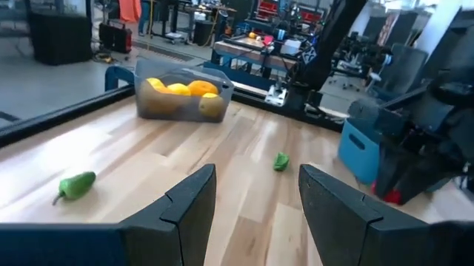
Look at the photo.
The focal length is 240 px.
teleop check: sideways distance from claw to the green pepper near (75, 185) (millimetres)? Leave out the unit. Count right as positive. -190
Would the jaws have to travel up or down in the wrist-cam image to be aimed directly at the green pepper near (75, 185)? down
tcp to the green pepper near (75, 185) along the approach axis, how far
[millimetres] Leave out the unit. 129
